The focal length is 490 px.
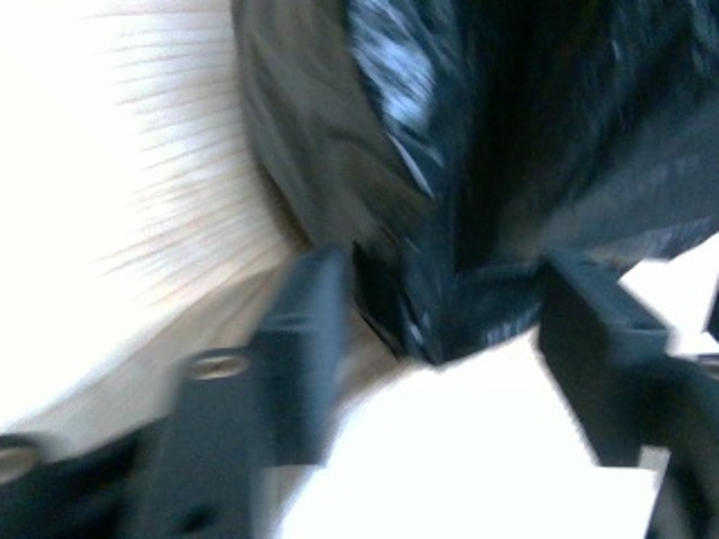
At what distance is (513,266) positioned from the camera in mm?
102

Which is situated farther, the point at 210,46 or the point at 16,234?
the point at 210,46

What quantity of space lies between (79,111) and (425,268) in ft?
0.342

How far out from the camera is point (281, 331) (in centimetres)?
7.0

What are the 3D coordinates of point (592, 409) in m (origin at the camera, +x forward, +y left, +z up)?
(0.077, -0.038, -0.023)

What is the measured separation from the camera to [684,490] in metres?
0.059

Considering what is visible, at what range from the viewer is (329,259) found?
9.3 cm

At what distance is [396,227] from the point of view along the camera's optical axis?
0.283ft

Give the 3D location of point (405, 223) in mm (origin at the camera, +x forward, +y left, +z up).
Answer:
(85, -8, 8)

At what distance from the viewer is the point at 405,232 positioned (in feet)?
0.283

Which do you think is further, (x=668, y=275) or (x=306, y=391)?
(x=668, y=275)

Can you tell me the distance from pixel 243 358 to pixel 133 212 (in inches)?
3.00

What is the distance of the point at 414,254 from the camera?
8.8cm

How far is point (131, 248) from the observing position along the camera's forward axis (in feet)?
0.398

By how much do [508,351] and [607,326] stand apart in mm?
104

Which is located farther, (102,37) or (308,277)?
(102,37)

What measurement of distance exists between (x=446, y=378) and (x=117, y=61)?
5.39 inches

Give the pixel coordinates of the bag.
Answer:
(596, 111)
